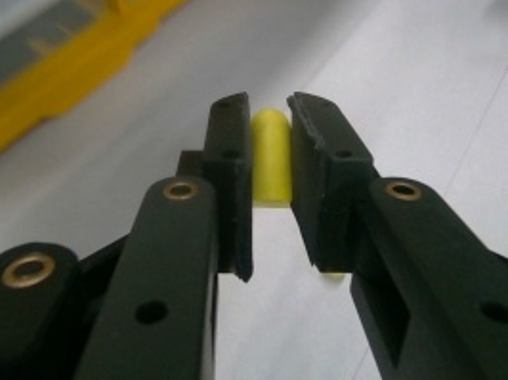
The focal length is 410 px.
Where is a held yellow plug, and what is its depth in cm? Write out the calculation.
Pixel: (272, 161)
Edges: (272, 109), (272, 207)
Apparent size = 207 - 109 = 98 px
Physical size ~ 2.9 cm
Distance from the camera = focal length * physical size / apparent size = 410 * 2.9 / 98 = 12.1 cm
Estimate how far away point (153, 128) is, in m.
0.213
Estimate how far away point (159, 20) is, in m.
0.238
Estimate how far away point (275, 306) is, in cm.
17.0
